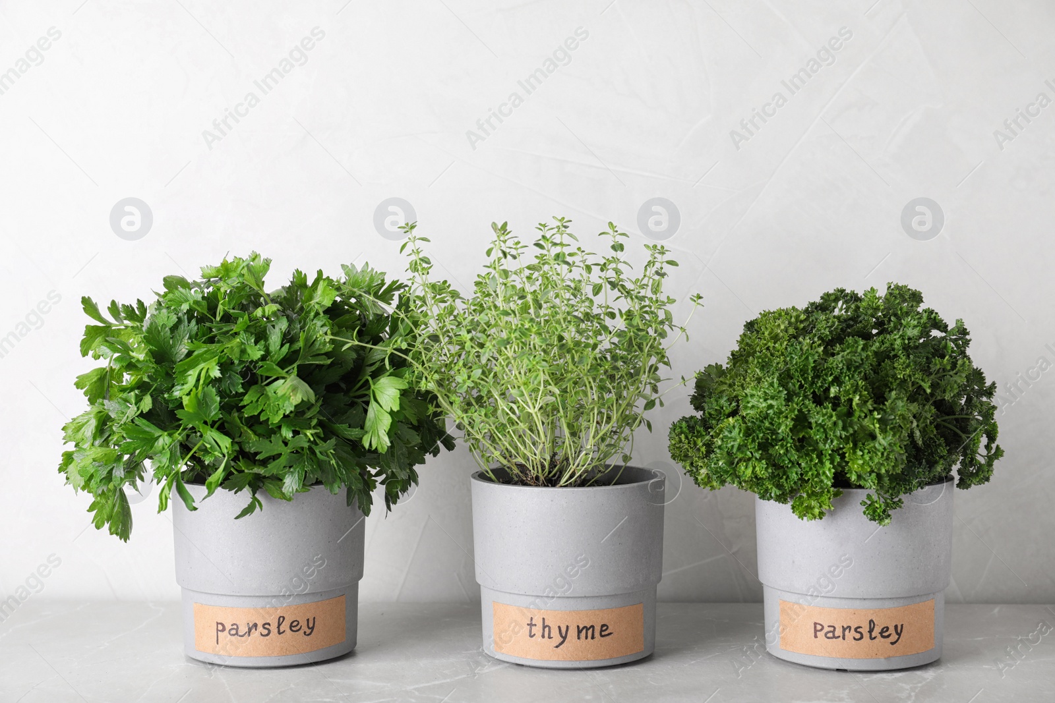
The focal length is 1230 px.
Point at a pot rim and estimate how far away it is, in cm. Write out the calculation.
Position in the image: (596, 487)
Edge pixels: (472, 479), (664, 479)
Size in the image = 664 - 472 = 192 px
True size ≈ 13.7 cm
Depth = focal length · true size / size in the image = 1230 · 13.7 / 192 = 87.8 cm
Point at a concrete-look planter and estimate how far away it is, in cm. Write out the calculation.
Position in the image: (569, 570)
Edge pixels: (486, 653), (662, 476)
Size in the image = √((662 - 486)² + (653 - 476)²) = 250 px
True size ≈ 16.8 cm
Depth = focal length · true size / size in the image = 1230 · 16.8 / 250 = 82.7 cm
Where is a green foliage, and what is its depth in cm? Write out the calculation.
Position in the image: (249, 392)
Edge pixels: (66, 427), (426, 395)
Size in the image = √((426 - 66)² + (427 - 395)²) = 361 px
True size ≈ 24.1 cm
Depth = focal length · true size / size in the image = 1230 · 24.1 / 361 = 82.1 cm
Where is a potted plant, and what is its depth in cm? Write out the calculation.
Position in the image: (555, 437)
Edge pixels: (539, 224), (577, 667)
Size in the image = √((577 - 539)² + (667 - 224)²) = 445 px
True size ≈ 30.0 cm
Depth = focal length · true size / size in the image = 1230 · 30.0 / 445 = 82.9 cm
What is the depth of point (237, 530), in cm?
82.8
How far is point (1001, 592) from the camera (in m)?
1.009
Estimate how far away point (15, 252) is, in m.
1.021
